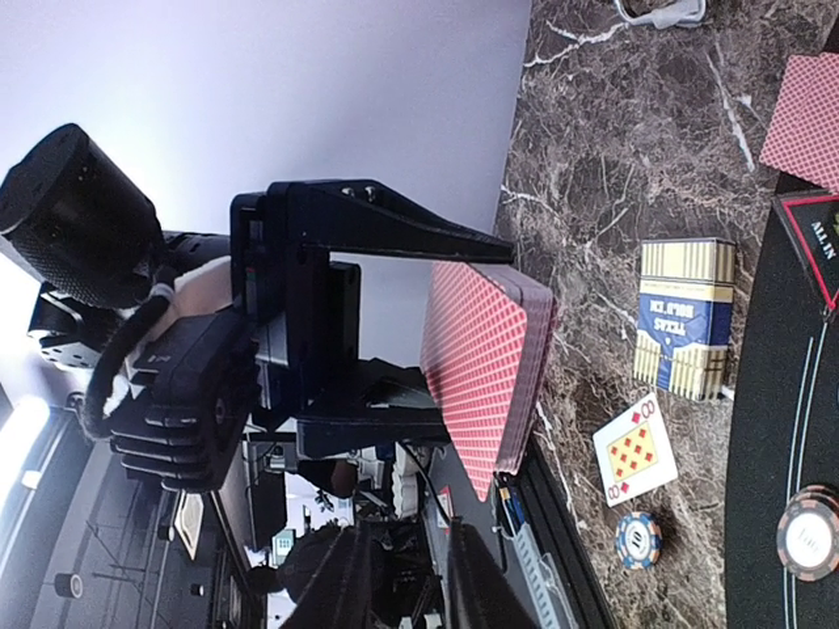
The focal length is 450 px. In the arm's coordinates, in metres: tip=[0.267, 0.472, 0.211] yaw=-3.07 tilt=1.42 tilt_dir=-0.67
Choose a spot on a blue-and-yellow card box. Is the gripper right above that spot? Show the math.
Blue-and-yellow card box: at (686, 274)
Spot straight below the gripper: (836, 453)
Error right in the picture ≈ -0.070 m
Error up in the picture ≈ 0.107 m
Picture right, in the arm's axes = (cos(yaw), sin(yaw)) = (cos(-3.07), sin(-3.07)) = (-0.997, -0.072)
Picture up, in the arm's axes = (-sin(yaw), cos(yaw)) = (0.072, -0.997)
Move = error right × picture right + error up × picture up = -0.070 × (-0.997, -0.072) + 0.107 × (0.072, -0.997) = (0.077, -0.102) m
New position = tip + move = (0.267, 0.472) + (0.077, -0.102) = (0.344, 0.370) m
Distance to move = √(0.077² + (-0.102)²) = 0.128 m
Lined up (within 0.02 m)? 0.128 ≥ 0.02, so no
